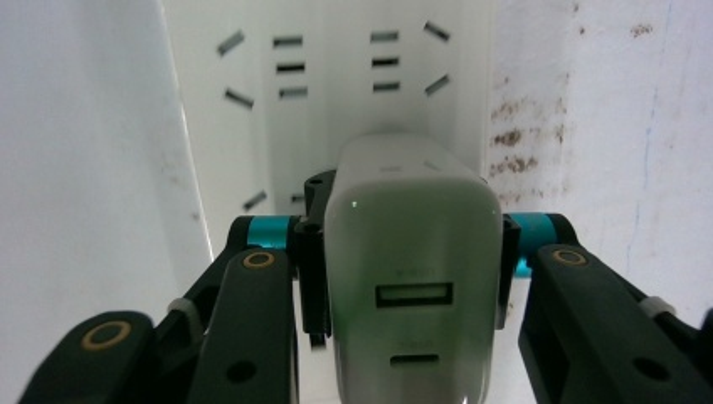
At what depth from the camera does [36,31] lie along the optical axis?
11.0cm

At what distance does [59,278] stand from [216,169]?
87 mm

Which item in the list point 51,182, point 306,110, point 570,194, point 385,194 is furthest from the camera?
point 570,194

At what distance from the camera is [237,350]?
0.172 ft

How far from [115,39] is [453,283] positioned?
0.123 meters

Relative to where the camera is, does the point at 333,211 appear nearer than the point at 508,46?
Yes

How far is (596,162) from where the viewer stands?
146mm

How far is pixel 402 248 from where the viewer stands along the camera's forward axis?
66mm

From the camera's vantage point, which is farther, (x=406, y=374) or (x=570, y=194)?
(x=570, y=194)

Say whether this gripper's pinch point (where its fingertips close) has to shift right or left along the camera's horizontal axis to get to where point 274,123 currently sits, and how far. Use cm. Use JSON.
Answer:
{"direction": "left", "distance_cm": 3.1}

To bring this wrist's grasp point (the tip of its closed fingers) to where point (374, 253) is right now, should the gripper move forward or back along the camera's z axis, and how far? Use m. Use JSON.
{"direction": "back", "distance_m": 0.046}

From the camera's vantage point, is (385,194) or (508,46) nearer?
(385,194)

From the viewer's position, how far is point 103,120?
0.120m

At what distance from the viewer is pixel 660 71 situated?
0.137m

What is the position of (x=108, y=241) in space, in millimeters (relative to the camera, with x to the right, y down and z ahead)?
(-90, 15, 133)

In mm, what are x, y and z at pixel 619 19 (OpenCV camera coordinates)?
(94, -65, 129)

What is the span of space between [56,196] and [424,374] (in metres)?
0.134

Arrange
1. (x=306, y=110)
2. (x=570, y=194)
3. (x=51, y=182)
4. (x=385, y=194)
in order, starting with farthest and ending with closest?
(x=570, y=194) > (x=51, y=182) > (x=306, y=110) > (x=385, y=194)

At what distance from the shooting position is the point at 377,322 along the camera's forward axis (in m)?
0.071

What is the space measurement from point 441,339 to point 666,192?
0.475 feet

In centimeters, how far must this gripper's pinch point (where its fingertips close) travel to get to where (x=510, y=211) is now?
6.4

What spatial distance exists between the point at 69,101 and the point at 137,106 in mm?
20

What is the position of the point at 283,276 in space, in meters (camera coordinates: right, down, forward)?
(-0.014, 0.014, 0.069)

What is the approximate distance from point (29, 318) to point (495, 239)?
170 millimetres

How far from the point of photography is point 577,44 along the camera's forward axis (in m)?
0.130

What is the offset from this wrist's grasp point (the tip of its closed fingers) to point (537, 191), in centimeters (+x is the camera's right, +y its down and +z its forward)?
(6.4, -1.1, 3.4)

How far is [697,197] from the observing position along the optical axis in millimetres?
156
